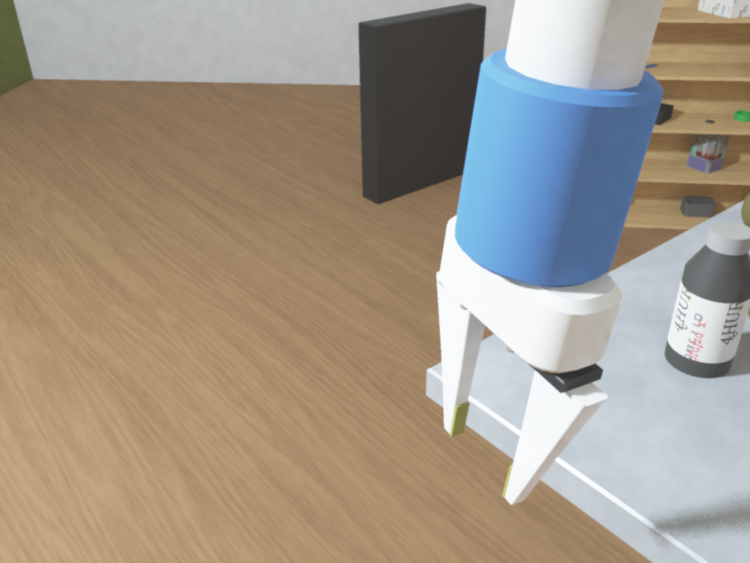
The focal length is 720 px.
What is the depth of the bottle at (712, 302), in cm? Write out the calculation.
Actual span ≈ 12.4 cm
Opposite edges: (695, 376), (732, 222)
Span in pixels = √((732 - 695)² + (376 - 222)²) = 158 px
Depth = focal length · actual span / span in pixels = 720 · 12.4 / 158 = 56.5 cm
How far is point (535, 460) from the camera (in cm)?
32.3
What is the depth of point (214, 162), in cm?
272.7
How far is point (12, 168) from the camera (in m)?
2.699
